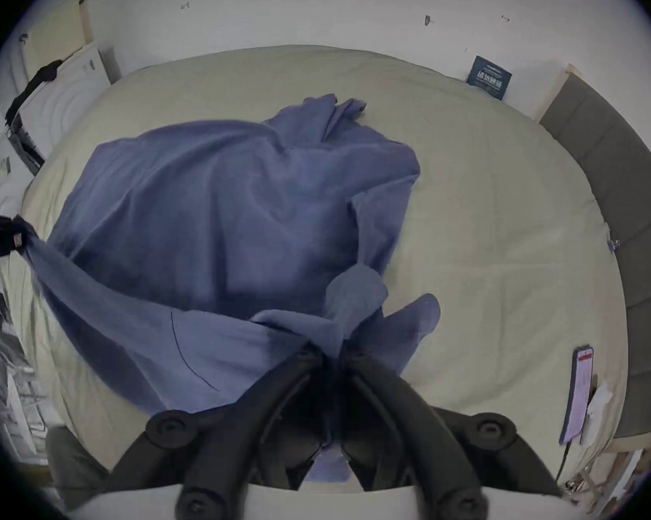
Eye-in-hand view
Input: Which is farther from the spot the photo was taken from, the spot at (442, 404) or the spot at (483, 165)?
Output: The spot at (483, 165).
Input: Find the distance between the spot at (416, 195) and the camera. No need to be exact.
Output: Around 0.24 m.
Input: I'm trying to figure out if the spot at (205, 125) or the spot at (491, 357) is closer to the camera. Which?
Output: The spot at (491, 357).
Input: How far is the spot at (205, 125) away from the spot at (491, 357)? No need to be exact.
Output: Around 0.46 m.
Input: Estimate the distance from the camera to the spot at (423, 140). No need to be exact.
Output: Around 0.28 m.
